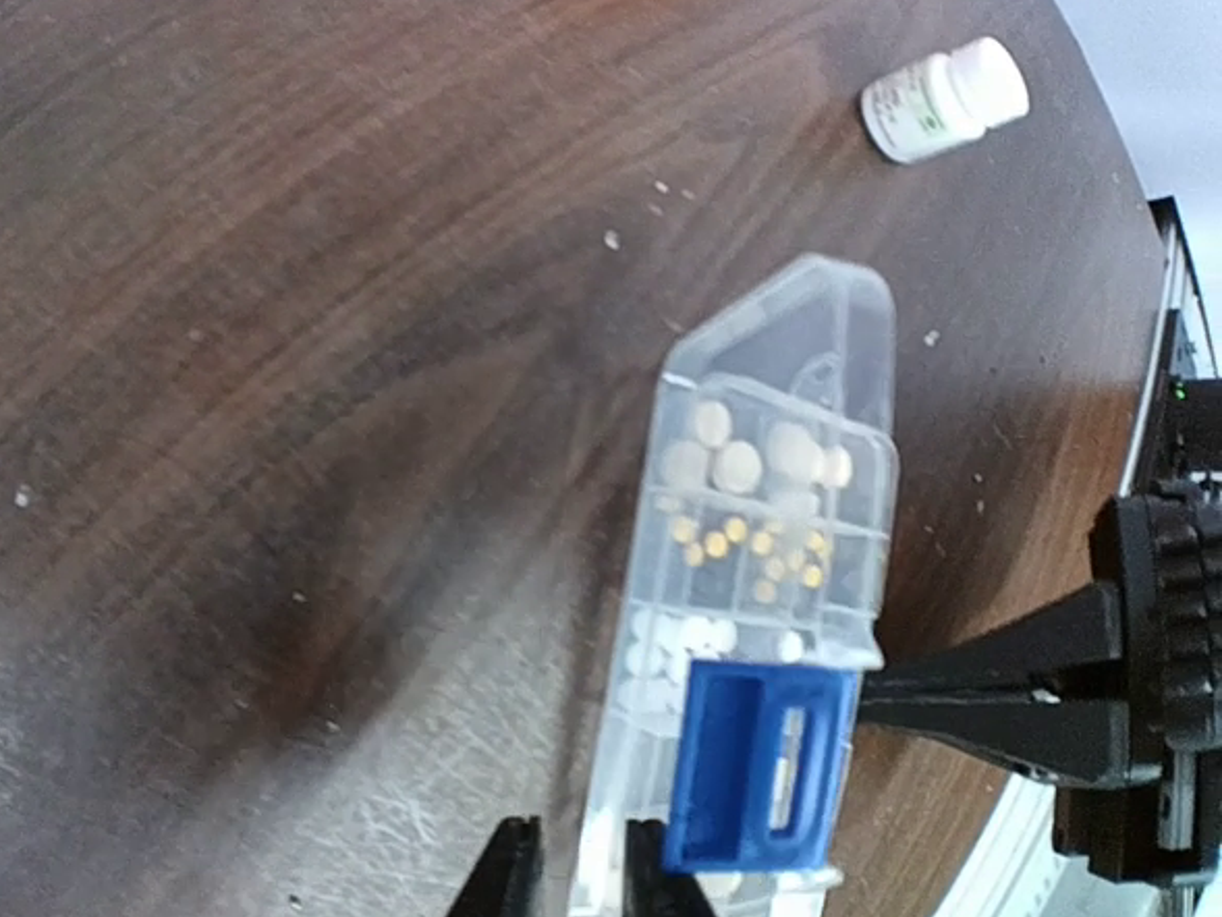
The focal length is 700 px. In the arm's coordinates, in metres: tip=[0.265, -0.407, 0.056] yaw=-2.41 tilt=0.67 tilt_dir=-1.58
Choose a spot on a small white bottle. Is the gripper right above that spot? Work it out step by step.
Small white bottle: pixel (942, 102)
Going straight down, the gripper lands at: (475, 757)
Gap right in the picture ≈ 0.127 m
Gap up in the picture ≈ 0.174 m
Picture right, in the arm's axes = (cos(yaw), sin(yaw)) = (cos(-2.41), sin(-2.41)) = (-0.744, -0.668)
Picture up, in the arm's axes = (-sin(yaw), cos(yaw)) = (0.668, -0.744)
Move = gap right × picture right + gap up × picture up = 0.127 × (-0.744, -0.668) + 0.174 × (0.668, -0.744) = (0.022, -0.214) m
Goal = tip + move = (0.265, -0.407) + (0.022, -0.214) = (0.287, -0.621) m
Distance to move = √(0.022² + (-0.214)²) = 0.215 m
Lined up (within 0.02 m)? 0.215 ≥ 0.02, so no
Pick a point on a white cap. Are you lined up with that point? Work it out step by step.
White cap: pixel (988, 84)
Going straight down, the gripper lands at: (475, 757)
Gap right in the picture ≈ 0.129 m
Gap up in the picture ≈ 0.176 m
Picture right, in the arm's axes = (cos(yaw), sin(yaw)) = (cos(-2.41), sin(-2.41)) = (-0.744, -0.668)
Picture up, in the arm's axes = (-sin(yaw), cos(yaw)) = (0.668, -0.744)
Move = gap right × picture right + gap up × picture up = 0.129 × (-0.744, -0.668) + 0.176 × (0.668, -0.744) = (0.022, -0.217) m
Goal = tip + move = (0.265, -0.407) + (0.022, -0.217) = (0.287, -0.624) m
Distance to move = √(0.022² + (-0.217)²) = 0.218 m
Lined up (within 0.02 m)? 0.218 ≥ 0.02, so no
